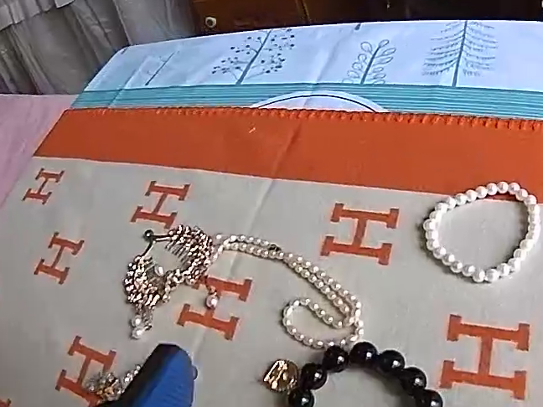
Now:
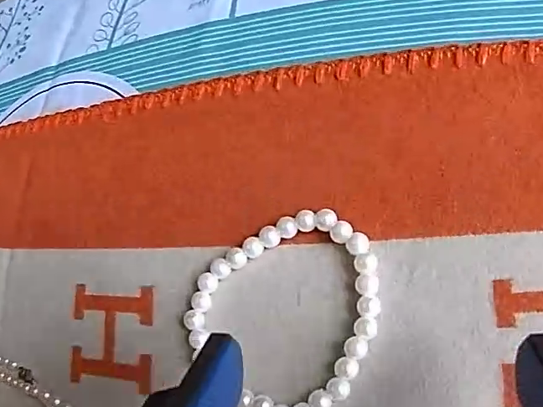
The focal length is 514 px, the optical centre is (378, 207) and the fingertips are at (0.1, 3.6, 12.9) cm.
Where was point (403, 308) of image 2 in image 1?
out of view
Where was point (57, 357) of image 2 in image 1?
[310, 241]
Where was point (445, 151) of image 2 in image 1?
out of view
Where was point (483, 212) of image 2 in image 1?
out of view
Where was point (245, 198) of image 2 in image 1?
[465, 172]
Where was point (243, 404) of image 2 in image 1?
[457, 268]
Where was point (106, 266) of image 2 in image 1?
[360, 195]
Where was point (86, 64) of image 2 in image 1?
[343, 88]
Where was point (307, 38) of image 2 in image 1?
[503, 106]
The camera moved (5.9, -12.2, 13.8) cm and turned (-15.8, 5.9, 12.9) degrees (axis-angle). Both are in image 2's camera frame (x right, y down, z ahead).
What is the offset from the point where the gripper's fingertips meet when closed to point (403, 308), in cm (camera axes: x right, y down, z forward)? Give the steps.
In image 1: out of view, so can't triangulate
Depth by eye ≈ 16.9 cm
Right of the camera = (x - centre x) · depth / focal length = (403 - 378) · 16.9 / 514 = 0.8 cm
Down from the camera = (y - centre y) · depth / focal length = (308 - 207) · 16.9 / 514 = 3.3 cm
Offset = (right, down, depth) - fingertips = (0.8, 3.3, 16.9) - (0.1, 3.6, 12.9) = (0.7, -0.3, 4.0) cm
Between the fingers? no
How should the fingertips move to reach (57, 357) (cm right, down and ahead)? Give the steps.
In image 1: (310, 241)
Lens distortion: too large to triangulate
Depth by eye ≈ 18.9 cm
Right of the camera ≈ -14.3 cm
Down from the camera ≈ 6.7 cm
Offset = (right, down, depth) - fingertips = (-14.3, 6.7, 18.9) - (0.1, 3.6, 12.9) = (-14.4, 3.1, 6.0) cm
Between the fingers? no
